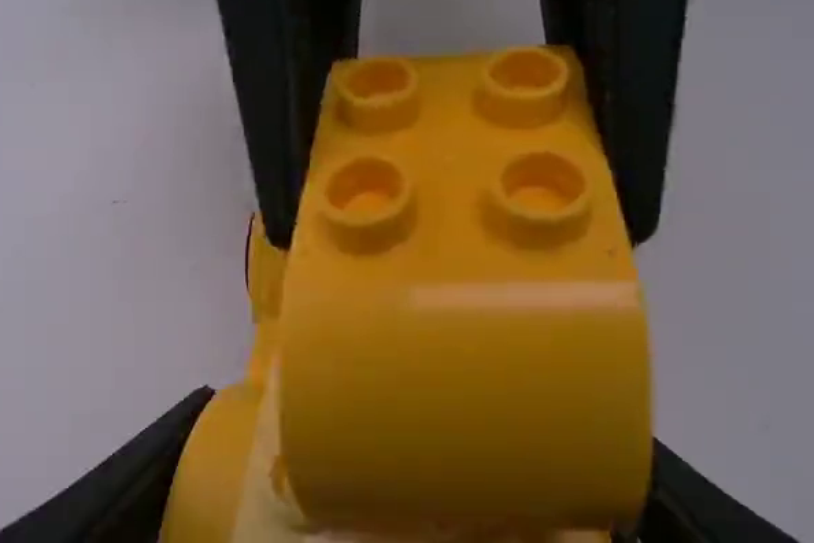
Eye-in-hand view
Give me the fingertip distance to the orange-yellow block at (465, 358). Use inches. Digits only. 2.1
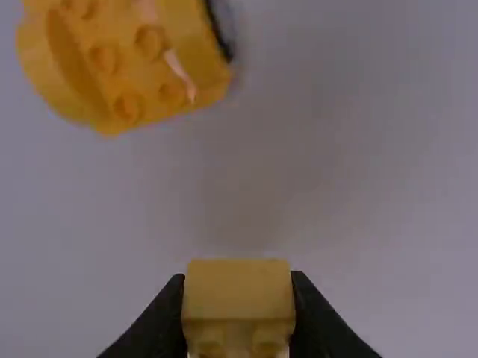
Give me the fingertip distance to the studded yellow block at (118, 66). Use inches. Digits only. 3.2
